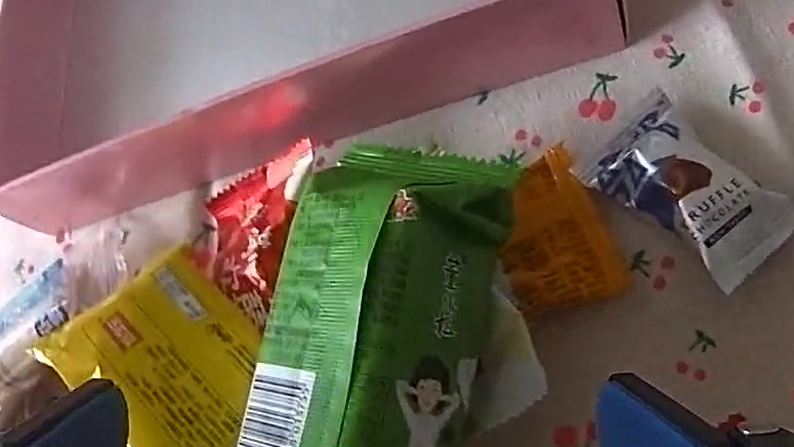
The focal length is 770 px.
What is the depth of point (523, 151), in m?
0.24
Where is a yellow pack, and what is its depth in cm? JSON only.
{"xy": [168, 366], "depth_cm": 21.6}
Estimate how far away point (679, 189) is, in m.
0.20
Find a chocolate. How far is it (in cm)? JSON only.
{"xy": [701, 202], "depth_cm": 19.2}
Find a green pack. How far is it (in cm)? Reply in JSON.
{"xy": [373, 366], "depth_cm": 16.6}
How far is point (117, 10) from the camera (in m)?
0.36
